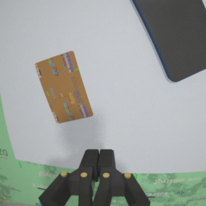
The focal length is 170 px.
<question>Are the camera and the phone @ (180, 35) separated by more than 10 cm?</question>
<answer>Yes</answer>
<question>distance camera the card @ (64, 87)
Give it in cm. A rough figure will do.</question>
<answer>21</answer>
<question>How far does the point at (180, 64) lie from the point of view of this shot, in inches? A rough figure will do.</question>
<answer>7</answer>
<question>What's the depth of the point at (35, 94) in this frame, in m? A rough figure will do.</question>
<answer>0.22</answer>
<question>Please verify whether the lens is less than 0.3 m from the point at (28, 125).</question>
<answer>Yes</answer>
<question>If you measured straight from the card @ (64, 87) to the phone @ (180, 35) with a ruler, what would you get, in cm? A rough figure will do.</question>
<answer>15</answer>
